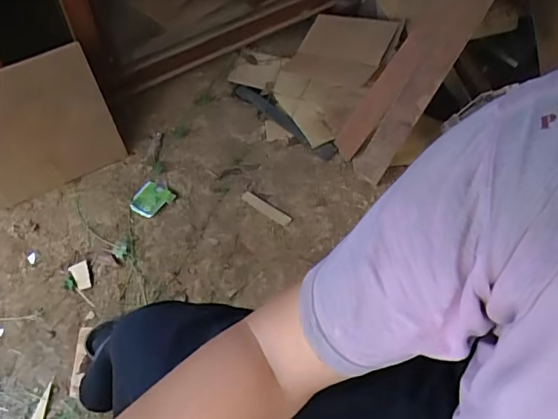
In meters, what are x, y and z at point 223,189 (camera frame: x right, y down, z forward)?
(-0.135, -0.048, 1.190)

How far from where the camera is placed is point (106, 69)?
114.0 cm

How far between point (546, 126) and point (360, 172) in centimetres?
100.4

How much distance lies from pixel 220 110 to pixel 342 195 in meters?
0.381

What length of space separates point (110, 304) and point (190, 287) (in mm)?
171

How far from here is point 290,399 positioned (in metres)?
0.429

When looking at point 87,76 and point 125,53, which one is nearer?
point 87,76

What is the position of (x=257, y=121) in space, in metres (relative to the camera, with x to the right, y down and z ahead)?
(-0.057, -0.229, 1.280)

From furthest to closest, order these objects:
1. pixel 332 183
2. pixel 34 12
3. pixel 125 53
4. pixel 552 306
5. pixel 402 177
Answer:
1. pixel 332 183
2. pixel 125 53
3. pixel 34 12
4. pixel 402 177
5. pixel 552 306

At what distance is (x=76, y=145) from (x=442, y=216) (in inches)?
38.72

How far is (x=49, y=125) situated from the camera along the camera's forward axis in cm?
102.3

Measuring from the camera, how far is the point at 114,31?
1.057m

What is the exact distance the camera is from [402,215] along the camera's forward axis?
1.097ft

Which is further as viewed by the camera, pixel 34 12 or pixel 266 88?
pixel 266 88

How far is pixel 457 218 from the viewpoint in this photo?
0.955ft

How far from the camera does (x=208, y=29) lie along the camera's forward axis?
1.292 m

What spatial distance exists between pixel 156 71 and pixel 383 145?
0.603 meters

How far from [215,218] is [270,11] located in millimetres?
688

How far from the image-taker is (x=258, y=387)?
40.7cm

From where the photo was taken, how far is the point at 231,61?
1.367m

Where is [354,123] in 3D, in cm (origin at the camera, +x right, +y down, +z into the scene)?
(20.2, -23.1, 132.8)

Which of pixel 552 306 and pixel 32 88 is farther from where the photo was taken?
pixel 32 88

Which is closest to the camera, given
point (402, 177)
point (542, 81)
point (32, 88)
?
point (542, 81)
